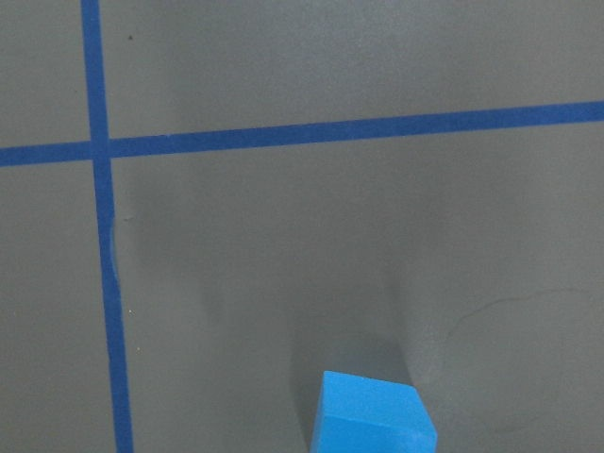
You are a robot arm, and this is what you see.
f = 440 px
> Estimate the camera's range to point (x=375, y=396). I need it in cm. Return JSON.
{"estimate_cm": 20.5}
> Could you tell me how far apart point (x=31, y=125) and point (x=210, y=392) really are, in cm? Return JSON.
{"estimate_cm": 17.4}
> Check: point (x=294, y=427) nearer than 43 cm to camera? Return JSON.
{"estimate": true}
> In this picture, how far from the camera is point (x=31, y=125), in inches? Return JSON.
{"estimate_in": 9.3}
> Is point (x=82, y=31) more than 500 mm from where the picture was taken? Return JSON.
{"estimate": false}
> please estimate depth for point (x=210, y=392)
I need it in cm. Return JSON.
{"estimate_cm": 23.6}
